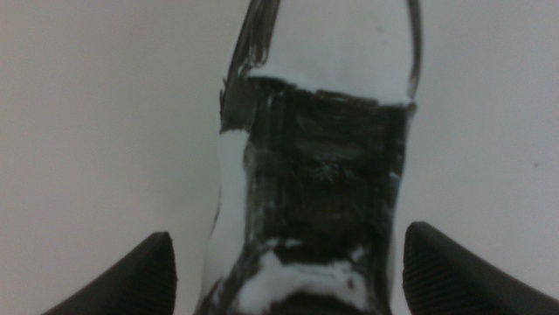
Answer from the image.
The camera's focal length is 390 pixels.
To get the shoe at x=319, y=166 straight ahead of the gripper, up or down in its camera view?
up

left/right distance from the fingertips to the shoe at x=319, y=166
right: 3 millimetres

Estimate the camera's range to the shoe at x=319, y=166.
83 millimetres

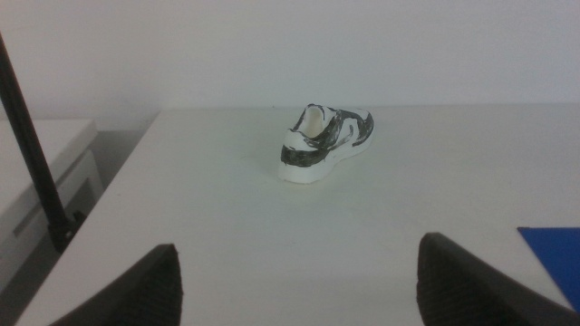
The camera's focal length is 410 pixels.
left/right distance from the fingertips to the black pole at x=33, y=148
left: 260 millimetres

Estimate the camera's range to the shoe at x=323, y=143.
439 millimetres

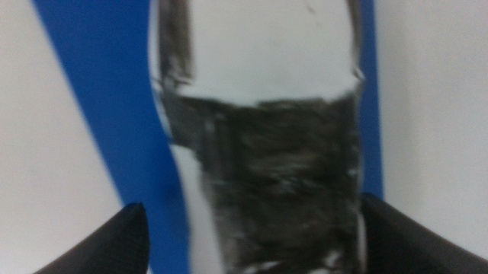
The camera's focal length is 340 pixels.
Estimate the camera's range to the shoe at x=259, y=153.
87 millimetres

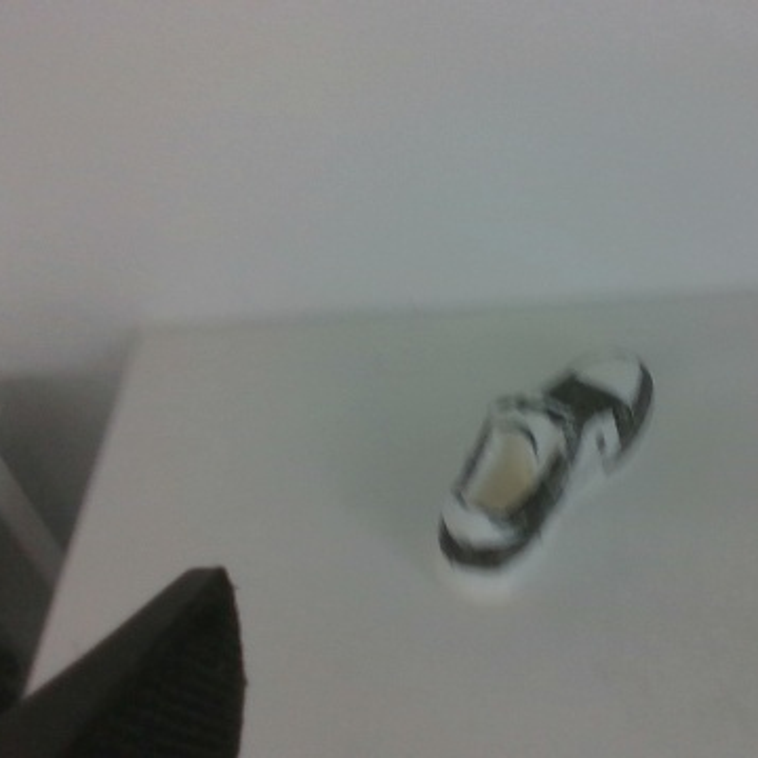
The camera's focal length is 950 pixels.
Estimate the camera's range to the shoe at x=544, y=462.
431 millimetres

